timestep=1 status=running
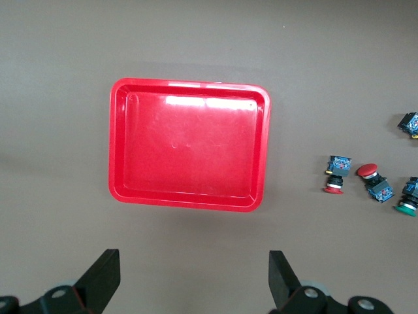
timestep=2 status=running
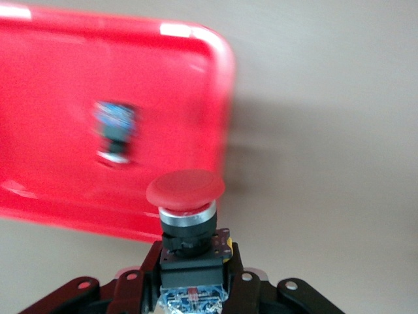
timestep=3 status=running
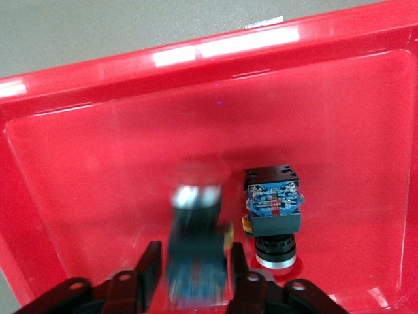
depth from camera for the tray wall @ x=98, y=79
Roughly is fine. 16 centimeters or so.
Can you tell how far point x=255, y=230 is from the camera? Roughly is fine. 17 centimeters or so.
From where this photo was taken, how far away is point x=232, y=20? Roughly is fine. It's about 15 centimeters away.
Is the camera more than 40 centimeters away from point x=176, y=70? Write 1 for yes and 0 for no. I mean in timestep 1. 1
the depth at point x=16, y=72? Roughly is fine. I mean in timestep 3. 17 centimeters from the camera.
